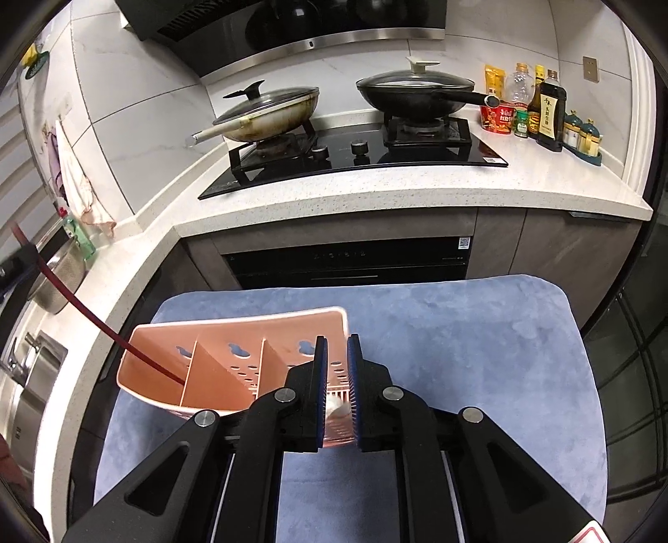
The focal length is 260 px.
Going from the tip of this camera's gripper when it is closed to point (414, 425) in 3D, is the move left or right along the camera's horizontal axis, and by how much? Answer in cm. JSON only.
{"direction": "right", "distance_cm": 2.1}

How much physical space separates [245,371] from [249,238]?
1.332 ft

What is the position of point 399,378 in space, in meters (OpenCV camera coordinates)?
(0.068, 0.104, 0.257)

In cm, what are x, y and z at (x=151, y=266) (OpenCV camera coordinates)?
(-40.5, -3.1, 46.4)

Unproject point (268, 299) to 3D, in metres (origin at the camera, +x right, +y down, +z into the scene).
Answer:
(-0.099, 0.027, 0.373)

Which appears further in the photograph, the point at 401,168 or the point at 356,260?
the point at 356,260

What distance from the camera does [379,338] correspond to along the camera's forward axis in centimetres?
29.6

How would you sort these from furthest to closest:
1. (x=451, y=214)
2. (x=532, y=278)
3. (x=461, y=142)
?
(x=461, y=142), (x=451, y=214), (x=532, y=278)

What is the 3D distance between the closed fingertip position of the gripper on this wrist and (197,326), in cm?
11.5

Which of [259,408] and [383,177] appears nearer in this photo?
[259,408]

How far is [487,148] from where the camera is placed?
1.641 ft

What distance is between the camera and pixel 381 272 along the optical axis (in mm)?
594

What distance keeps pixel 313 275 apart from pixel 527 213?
1.698 feet

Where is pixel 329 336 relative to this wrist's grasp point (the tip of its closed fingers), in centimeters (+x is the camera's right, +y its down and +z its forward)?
(-0.5, 0.1, 4.0)

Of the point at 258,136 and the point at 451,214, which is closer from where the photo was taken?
the point at 451,214

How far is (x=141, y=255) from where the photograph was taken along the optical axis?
469 mm

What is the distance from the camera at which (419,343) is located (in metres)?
0.281

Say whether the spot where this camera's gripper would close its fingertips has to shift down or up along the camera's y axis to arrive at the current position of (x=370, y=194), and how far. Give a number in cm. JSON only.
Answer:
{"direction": "up", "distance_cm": 19.0}

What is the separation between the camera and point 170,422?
25.5 cm

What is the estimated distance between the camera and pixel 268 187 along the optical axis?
0.534m

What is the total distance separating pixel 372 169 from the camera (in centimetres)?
50.0

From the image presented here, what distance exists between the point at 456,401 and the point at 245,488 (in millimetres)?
247

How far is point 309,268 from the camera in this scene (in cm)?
61.4

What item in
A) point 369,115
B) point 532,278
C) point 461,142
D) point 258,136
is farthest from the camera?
point 369,115

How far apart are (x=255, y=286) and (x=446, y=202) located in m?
0.522

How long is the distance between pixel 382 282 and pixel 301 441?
1.871ft

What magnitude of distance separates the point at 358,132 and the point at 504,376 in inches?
30.11
